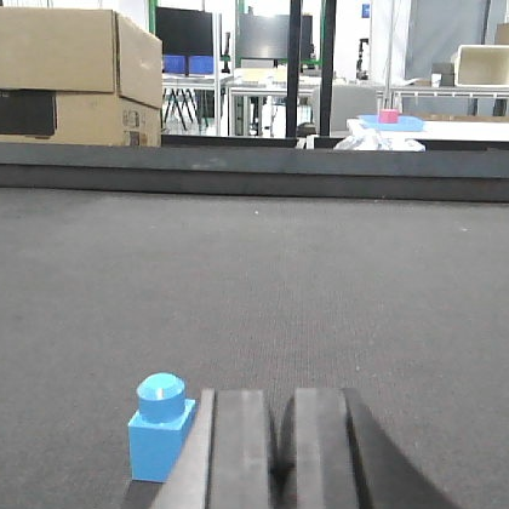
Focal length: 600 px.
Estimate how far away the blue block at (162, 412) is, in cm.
33.8
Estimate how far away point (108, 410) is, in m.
0.41
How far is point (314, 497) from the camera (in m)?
0.09
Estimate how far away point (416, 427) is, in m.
0.40
